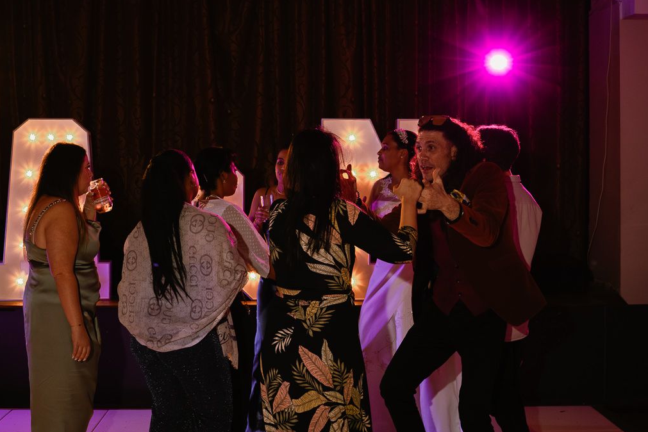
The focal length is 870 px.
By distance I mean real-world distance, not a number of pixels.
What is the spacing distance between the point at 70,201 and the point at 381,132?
350 cm

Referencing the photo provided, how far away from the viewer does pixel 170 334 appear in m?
3.17

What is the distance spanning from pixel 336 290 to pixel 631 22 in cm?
421

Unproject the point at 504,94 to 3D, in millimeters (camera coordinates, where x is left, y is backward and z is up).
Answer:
(-1389, -6670, 937)

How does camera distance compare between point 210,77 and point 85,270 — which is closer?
point 85,270

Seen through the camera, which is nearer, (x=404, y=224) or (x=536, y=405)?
(x=404, y=224)

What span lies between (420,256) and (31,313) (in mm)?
1626

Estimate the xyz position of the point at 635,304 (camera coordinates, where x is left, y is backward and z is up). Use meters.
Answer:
(-2.10, -5.92, -0.59)

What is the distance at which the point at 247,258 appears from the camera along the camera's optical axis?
3.30 metres

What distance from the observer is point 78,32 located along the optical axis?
258 inches

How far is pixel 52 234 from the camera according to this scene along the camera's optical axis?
3452 millimetres

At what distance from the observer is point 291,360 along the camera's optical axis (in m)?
2.87

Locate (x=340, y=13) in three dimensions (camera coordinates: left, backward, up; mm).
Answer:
(-121, -6588, 1555)

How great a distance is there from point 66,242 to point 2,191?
3446 millimetres

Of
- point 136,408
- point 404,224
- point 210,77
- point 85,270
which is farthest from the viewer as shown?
point 210,77

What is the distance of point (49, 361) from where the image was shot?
3.64 metres

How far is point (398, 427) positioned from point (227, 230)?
3.41 ft

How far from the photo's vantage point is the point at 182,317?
10.3 feet

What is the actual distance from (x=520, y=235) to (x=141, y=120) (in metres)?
3.50

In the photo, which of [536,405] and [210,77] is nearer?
[536,405]

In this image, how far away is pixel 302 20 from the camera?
6.61 metres

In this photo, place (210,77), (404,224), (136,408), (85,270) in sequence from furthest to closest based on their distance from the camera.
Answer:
(210,77) → (136,408) → (85,270) → (404,224)

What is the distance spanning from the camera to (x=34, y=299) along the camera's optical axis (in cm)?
359
